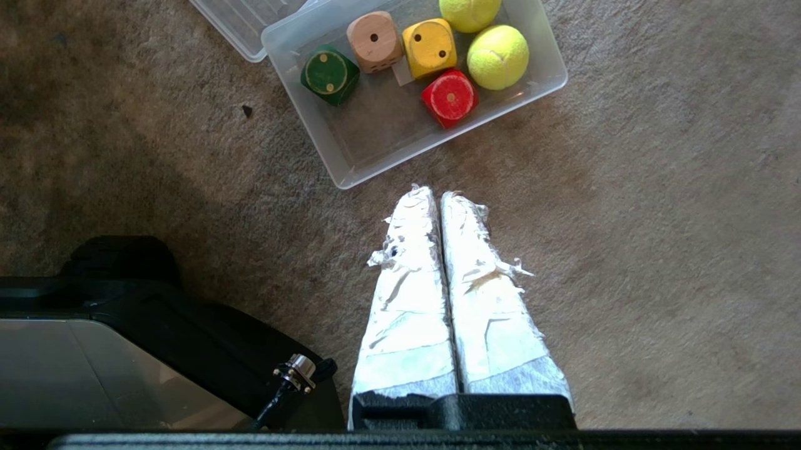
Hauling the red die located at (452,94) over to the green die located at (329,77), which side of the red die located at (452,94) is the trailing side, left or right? right
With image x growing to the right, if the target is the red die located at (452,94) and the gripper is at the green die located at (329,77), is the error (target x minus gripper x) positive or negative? positive
